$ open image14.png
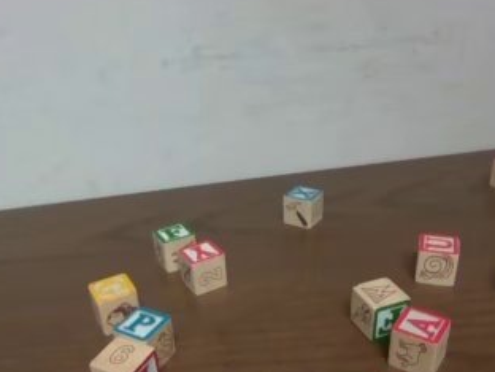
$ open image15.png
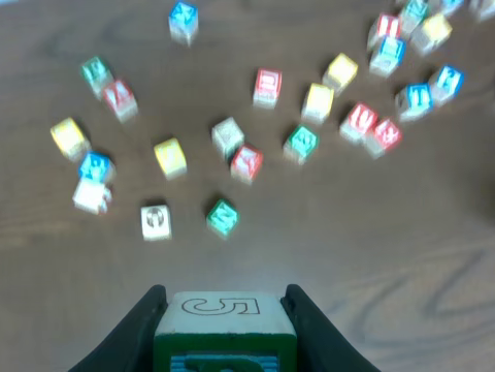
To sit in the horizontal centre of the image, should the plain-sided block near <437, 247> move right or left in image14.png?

left

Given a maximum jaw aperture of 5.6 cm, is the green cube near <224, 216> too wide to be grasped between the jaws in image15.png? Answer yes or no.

no

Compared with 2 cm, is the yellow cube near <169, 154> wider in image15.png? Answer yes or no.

yes

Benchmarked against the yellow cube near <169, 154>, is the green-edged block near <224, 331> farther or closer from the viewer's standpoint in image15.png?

closer

